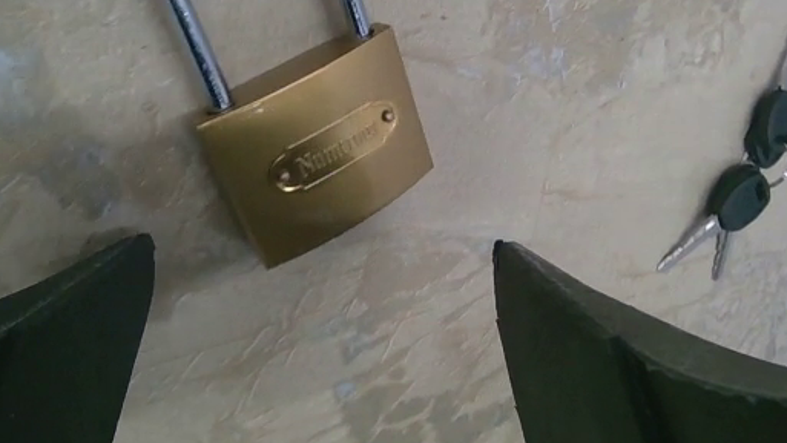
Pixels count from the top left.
**Question:** To slide the key at x=740, y=192 away from the centre of the photo, which side of it should you push on, left or right?
**Answer:** left

**Question:** If the brass padlock at x=315, y=143 were perfectly sharp in this shot, would any blur on the key at x=740, y=192 come from it being behind the focus or in front of the focus?
**Answer:** behind the focus

**Question:** If the brass padlock at x=315, y=143 is handed over to where the key at x=740, y=192 sits, which way does it travel in the image, right or left?
**Answer:** right

**Question:** After exchanging the positions of the brass padlock at x=315, y=143 and the key at x=740, y=192, would the camera see the key at x=740, y=192 as the more distant of the two?
**Answer:** no

